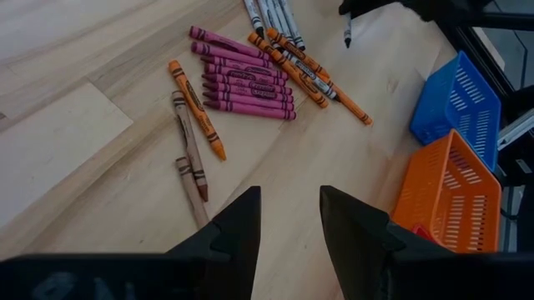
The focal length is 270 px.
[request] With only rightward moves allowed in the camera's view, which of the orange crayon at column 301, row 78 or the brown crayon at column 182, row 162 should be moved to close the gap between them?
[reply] the brown crayon
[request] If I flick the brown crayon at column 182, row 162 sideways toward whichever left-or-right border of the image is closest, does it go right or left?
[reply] left
